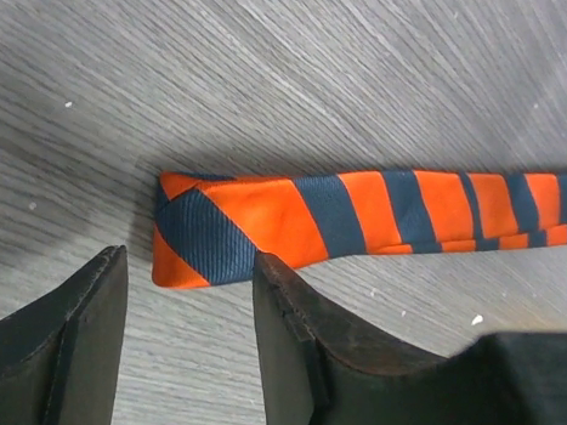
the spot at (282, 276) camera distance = 12 cm
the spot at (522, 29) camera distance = 27 cm
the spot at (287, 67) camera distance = 18 cm
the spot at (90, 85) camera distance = 14 cm
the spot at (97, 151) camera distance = 15 cm
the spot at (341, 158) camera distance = 22 cm
